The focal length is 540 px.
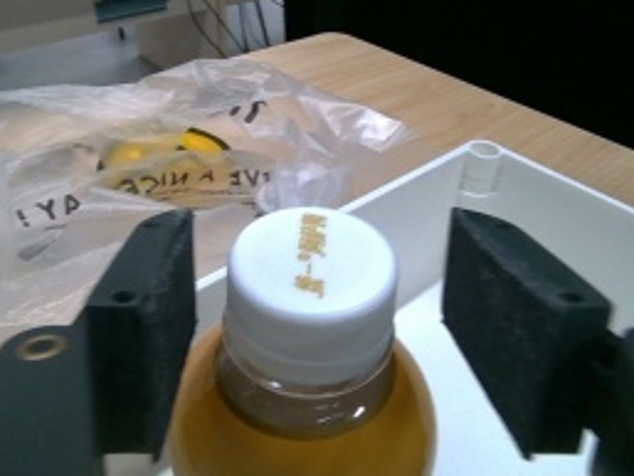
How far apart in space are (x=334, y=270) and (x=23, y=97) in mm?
307

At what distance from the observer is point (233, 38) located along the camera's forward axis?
1.72 meters

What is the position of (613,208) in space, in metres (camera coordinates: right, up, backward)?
(0.139, 0.014, -0.267)

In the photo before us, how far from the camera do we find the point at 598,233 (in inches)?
10.87

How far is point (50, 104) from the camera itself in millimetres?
312

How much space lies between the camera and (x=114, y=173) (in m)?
0.34

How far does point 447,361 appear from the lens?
284 millimetres

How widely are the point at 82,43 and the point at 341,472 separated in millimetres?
2456

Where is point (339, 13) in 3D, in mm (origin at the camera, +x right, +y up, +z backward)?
(60, 623, -1468)

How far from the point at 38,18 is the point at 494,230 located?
4.940ft

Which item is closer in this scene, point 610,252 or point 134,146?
point 610,252

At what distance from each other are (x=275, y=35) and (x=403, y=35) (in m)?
0.52

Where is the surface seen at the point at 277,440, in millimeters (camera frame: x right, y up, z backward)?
(-6, -31, -83)

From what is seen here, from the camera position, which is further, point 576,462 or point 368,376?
point 576,462

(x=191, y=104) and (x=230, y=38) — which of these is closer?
(x=191, y=104)

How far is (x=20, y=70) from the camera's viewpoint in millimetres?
1905

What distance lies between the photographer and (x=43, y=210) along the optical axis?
0.31m

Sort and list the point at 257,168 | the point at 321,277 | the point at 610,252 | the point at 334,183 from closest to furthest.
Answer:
the point at 321,277 → the point at 610,252 → the point at 334,183 → the point at 257,168

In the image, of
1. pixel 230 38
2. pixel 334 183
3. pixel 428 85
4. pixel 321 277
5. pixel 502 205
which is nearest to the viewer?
pixel 321 277

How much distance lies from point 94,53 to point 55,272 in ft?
7.16

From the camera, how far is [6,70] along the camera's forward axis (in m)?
1.90

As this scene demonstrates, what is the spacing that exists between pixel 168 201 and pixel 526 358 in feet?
1.02

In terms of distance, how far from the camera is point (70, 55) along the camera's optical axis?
203.9 centimetres
